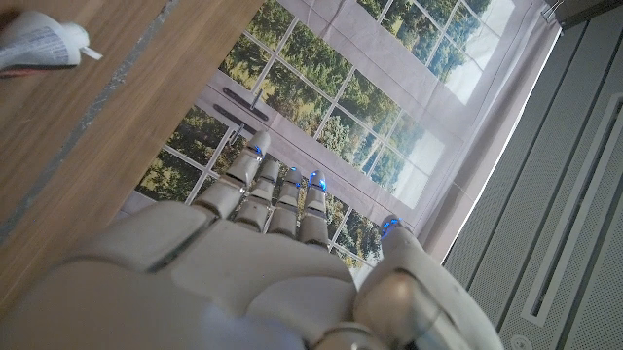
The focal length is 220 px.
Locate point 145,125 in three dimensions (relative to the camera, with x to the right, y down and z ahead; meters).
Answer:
(-0.305, -0.094, 0.392)

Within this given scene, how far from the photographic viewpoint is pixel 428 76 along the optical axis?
2.323ft

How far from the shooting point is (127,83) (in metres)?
0.293

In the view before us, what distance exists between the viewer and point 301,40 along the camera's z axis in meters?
0.596

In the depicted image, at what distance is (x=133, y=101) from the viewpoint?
325 millimetres

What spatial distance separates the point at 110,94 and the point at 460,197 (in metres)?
0.904

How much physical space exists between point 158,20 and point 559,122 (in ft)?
6.520

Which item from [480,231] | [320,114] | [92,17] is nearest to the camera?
[92,17]

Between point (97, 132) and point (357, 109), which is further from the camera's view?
point (357, 109)

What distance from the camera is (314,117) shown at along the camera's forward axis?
0.617 m

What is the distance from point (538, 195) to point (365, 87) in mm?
1269

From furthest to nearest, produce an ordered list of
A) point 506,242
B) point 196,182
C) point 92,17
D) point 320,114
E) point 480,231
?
1. point 480,231
2. point 506,242
3. point 320,114
4. point 196,182
5. point 92,17

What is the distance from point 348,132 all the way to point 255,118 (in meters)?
0.268

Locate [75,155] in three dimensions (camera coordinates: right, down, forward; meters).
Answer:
(-0.310, -0.033, 0.283)

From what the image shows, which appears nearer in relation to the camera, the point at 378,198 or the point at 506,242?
the point at 378,198

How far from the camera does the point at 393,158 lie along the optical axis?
691 millimetres

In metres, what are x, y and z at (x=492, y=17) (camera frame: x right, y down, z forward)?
(0.615, -0.532, 0.759)

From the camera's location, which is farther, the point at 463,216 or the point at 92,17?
the point at 463,216

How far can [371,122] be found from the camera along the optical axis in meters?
0.663

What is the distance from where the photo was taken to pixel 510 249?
1195 millimetres

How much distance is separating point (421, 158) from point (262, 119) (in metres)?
0.519

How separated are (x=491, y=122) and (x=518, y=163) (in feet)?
2.979

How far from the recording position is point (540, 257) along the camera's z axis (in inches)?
42.34
